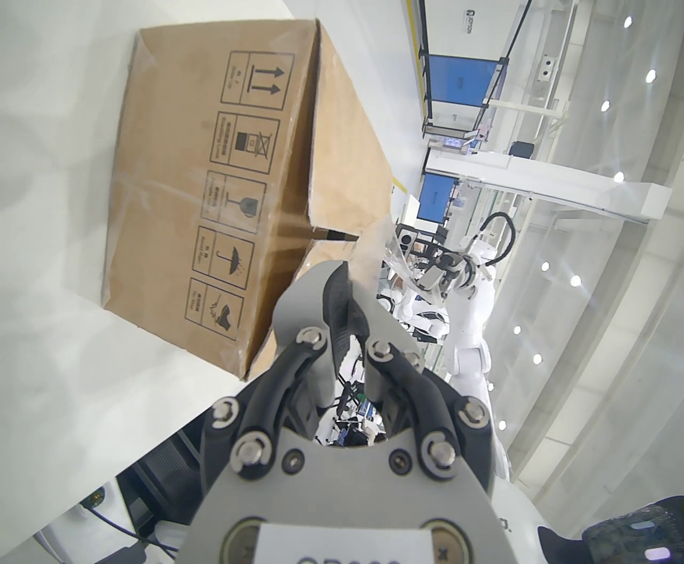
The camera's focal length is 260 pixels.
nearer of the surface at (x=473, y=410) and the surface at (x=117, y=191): The surface at (x=473, y=410).
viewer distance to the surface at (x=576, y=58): 439.4 cm.
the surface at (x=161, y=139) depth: 17.8 cm.
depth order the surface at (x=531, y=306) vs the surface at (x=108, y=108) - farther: The surface at (x=531, y=306).
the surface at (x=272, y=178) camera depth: 15.5 cm.
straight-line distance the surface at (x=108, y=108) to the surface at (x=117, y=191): 6.4 cm.
